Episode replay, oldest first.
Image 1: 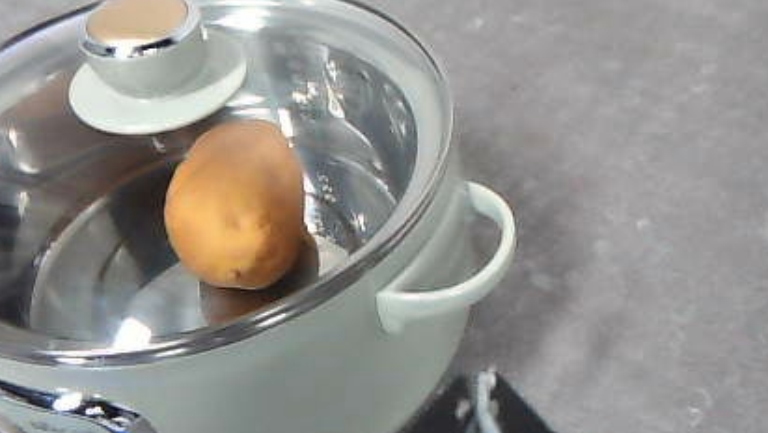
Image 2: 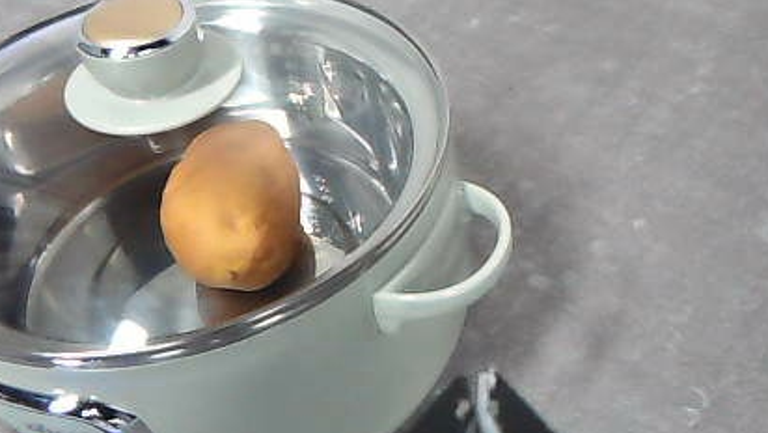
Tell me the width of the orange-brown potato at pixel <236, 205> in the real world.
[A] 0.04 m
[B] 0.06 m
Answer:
B
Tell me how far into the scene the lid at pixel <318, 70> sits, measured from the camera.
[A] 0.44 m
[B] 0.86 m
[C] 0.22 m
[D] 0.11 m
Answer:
A
